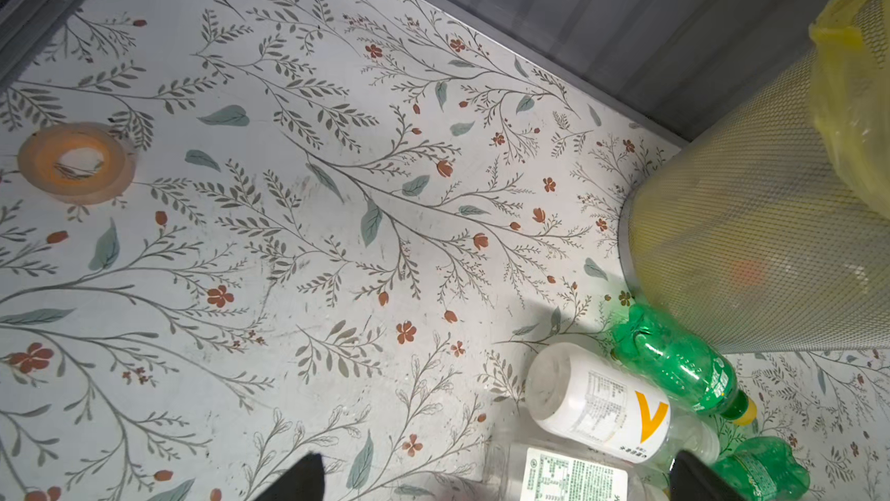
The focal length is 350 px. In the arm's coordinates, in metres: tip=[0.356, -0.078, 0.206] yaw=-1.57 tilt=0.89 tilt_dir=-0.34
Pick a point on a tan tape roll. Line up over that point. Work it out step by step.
Tan tape roll: pixel (88, 191)
Going straight down, the gripper lands at: (393, 435)
Gap right in the picture ≈ -0.201 m
Gap up in the picture ≈ 0.137 m
Picture right, in the arm's axes = (cos(yaw), sin(yaw)) = (cos(-1.57), sin(-1.57)) = (0.001, -1.000)
Picture up, in the arm's axes = (-sin(yaw), cos(yaw)) = (1.000, 0.001)
Move = gap right × picture right + gap up × picture up = -0.201 × (0.001, -1.000) + 0.137 × (1.000, 0.001) = (0.137, 0.201) m
Goal = tip + move = (0.356, -0.078) + (0.137, 0.201) = (0.493, 0.123) m
Length of the move = √(0.137² + 0.201²) = 0.243 m
Lined up already (within 0.02 m)? 0.243 ≥ 0.02, so no
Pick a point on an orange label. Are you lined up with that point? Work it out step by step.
Orange label: pixel (648, 423)
Going straight down, the gripper lands at: (393, 435)
Gap right in the picture ≈ 0.183 m
Gap up in the picture ≈ 0.006 m
Picture right, in the arm's axes = (cos(yaw), sin(yaw)) = (cos(-1.57), sin(-1.57)) = (0.001, -1.000)
Picture up, in the arm's axes = (-sin(yaw), cos(yaw)) = (1.000, 0.001)
Move = gap right × picture right + gap up × picture up = 0.183 × (0.001, -1.000) + 0.006 × (1.000, 0.001) = (0.006, -0.183) m
Goal = tip + move = (0.356, -0.078) + (0.006, -0.183) = (0.362, -0.261) m
Length of the move = √(0.006² + (-0.183)²) = 0.183 m
Lined up (within 0.02 m)? 0.183 ≥ 0.02, so no
